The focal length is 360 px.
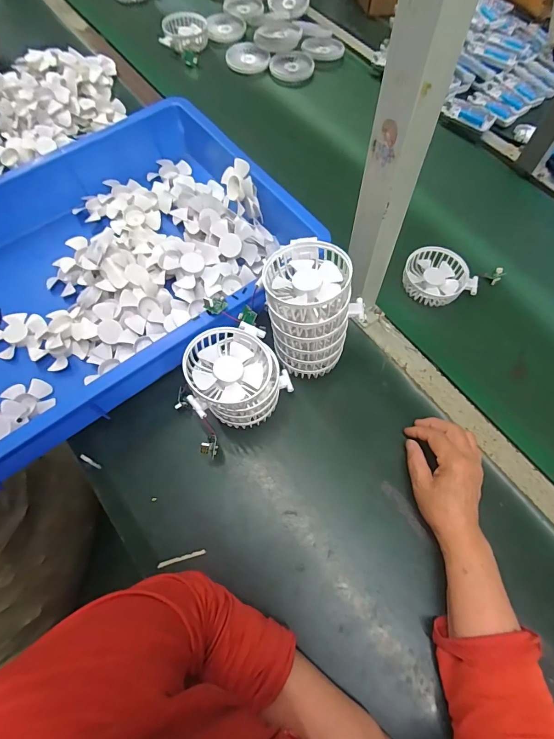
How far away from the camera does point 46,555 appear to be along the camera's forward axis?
0.803 meters

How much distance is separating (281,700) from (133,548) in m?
0.216

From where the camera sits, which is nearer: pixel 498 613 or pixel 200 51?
pixel 498 613

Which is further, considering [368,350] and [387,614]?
[368,350]

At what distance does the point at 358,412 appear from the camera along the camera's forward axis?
46.0 centimetres

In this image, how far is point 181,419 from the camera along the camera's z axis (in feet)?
1.492

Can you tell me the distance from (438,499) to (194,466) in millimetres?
279

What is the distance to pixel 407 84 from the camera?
28.6 centimetres

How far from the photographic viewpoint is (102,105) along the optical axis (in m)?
0.691

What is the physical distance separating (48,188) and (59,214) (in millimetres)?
34

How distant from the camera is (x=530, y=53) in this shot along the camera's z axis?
0.761 metres

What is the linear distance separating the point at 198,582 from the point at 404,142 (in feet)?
1.382

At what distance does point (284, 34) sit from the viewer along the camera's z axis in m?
0.769

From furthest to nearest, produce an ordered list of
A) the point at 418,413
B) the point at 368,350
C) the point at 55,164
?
the point at 55,164
the point at 368,350
the point at 418,413

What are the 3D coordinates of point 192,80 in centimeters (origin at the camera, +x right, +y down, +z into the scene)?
(-16.0, -55.3, 78.2)

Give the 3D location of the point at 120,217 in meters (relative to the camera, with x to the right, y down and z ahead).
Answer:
(-0.229, -0.217, 0.575)

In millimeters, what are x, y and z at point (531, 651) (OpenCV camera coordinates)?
(239, 266, 301)

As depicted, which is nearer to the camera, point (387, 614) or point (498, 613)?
point (498, 613)

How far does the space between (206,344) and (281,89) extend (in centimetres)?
64.9

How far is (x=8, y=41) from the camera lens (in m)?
0.846

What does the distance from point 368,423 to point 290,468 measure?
114 mm

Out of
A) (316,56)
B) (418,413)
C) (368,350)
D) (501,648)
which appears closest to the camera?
(501,648)

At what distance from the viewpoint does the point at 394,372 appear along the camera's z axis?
0.478 m
